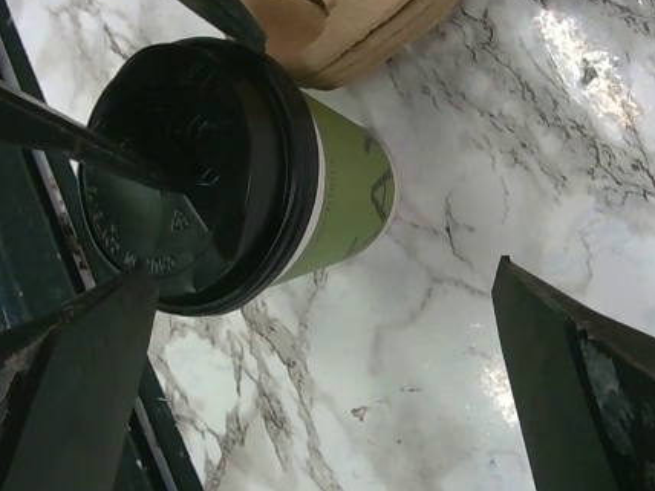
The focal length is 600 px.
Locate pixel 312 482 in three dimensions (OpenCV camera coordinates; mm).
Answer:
(-7, 118, 307)

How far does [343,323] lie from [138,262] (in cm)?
12.9

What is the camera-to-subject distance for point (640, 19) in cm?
23.0

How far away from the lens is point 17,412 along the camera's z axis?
0.092m

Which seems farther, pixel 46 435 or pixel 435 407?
pixel 435 407

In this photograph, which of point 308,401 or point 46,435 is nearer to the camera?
point 46,435

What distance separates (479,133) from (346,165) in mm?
84

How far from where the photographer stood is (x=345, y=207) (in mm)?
209

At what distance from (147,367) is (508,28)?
0.267 metres

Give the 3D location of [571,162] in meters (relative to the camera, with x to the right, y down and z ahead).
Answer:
(0.101, -0.034, 0.244)

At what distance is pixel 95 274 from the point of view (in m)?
0.384

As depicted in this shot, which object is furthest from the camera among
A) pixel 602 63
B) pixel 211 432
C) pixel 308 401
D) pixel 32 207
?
pixel 32 207

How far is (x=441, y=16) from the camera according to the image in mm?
223

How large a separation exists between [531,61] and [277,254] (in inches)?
5.88

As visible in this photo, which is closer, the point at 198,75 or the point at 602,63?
the point at 198,75

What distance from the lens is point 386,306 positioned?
0.285 meters

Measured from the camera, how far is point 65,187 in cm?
38.9

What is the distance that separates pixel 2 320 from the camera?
0.410 metres

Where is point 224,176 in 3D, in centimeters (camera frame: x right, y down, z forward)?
(-2.9, -2.0, 17.2)

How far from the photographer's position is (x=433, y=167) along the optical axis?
10.69 inches

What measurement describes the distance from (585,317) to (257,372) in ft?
0.769

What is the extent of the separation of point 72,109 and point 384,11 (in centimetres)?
25.0

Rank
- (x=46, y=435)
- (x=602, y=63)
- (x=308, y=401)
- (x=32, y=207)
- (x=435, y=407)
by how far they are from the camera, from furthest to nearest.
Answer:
(x=32, y=207) → (x=308, y=401) → (x=435, y=407) → (x=602, y=63) → (x=46, y=435)
